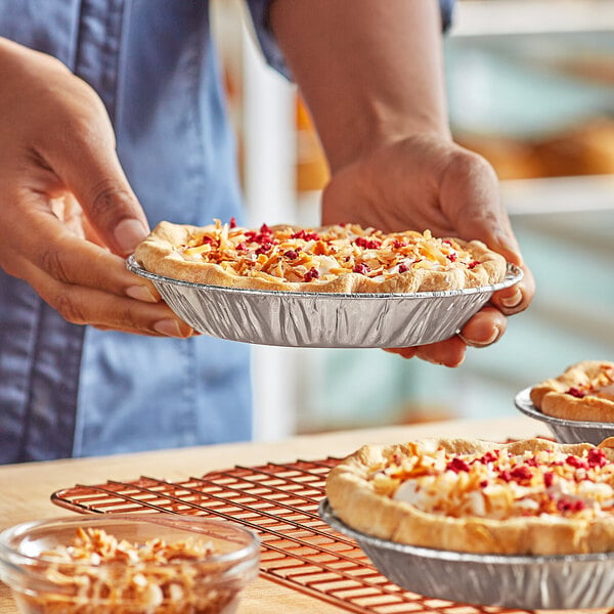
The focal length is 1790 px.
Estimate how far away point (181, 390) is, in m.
1.279
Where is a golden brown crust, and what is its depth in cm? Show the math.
Position in the image: (408, 280)
Edges: (135, 256), (503, 277)
Size in the image = sqrt((503 - 135)**2 + (277 - 256)**2) = 369 px
Physical size ~ 19.7 cm
Distance = focal length * physical size / size in the image = 1790 * 19.7 / 369 = 95.6 cm
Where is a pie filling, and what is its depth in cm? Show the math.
Position in the image: (322, 252)
Edges: (177, 248), (478, 262)
Size in the image = sqrt((478 - 177)**2 + (262 - 248)**2) = 301 px
Physical size ~ 16.7 cm
Distance = focal length * physical size / size in the image = 1790 * 16.7 / 301 = 99.3 cm
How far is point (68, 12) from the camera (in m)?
1.200
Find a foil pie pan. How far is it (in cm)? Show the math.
Position in the image: (322, 314)
Edges: (126, 265), (519, 280)
Size in the image = sqrt((519 - 126)**2 + (280 - 265)**2) = 393 px
Physical size ~ 20.3 cm
Distance = focal length * physical size / size in the image = 1790 * 20.3 / 393 = 92.5 cm
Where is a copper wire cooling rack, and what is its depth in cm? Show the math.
Position in the image: (276, 531)
Edges: (59, 490), (522, 613)
Size in the image = sqrt((522 - 59)**2 + (613 - 490)**2) = 479 px
Physical size ~ 25.2 cm
Distance = focal length * physical size / size in the image = 1790 * 25.2 / 479 = 94.2 cm
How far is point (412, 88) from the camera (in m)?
1.233
